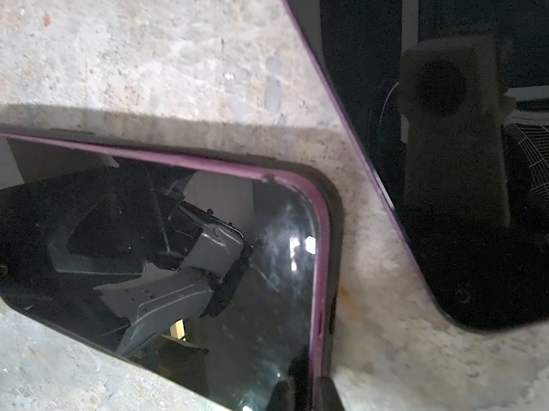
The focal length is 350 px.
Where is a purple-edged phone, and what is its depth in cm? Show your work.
Pixel: (170, 254)
Endpoints: (131, 361), (161, 147)
Span in the image = sqrt((161 - 131)**2 + (361 - 147)**2) = 216 px
Physical span ~ 7.4 cm
Depth = focal length * physical span / span in the image = 350 * 7.4 / 216 = 12.0 cm
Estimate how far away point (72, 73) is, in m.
0.122
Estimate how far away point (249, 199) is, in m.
0.095
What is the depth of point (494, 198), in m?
0.075
